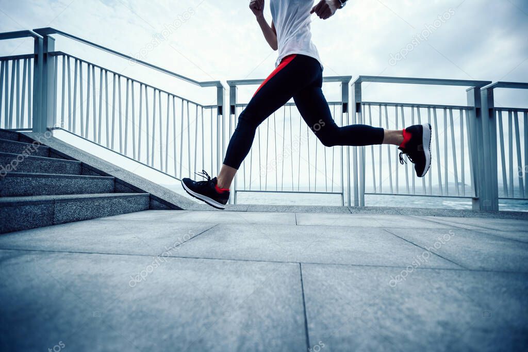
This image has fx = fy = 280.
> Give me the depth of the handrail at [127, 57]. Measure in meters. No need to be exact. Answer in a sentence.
Its depth is about 2.4 metres.
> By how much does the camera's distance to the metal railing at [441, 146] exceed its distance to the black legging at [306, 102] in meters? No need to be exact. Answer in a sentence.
My estimate is 0.9 metres.
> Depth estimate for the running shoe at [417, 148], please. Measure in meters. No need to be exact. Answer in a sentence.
I'd estimate 1.4 metres.
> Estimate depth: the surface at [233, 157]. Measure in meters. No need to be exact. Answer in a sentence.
It's about 1.2 metres away.
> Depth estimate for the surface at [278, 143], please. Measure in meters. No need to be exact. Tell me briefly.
2.4 metres, roughly.
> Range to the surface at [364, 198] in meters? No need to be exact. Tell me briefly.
2.2 metres from the camera.
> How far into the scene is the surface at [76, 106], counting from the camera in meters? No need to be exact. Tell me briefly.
2.4 metres.
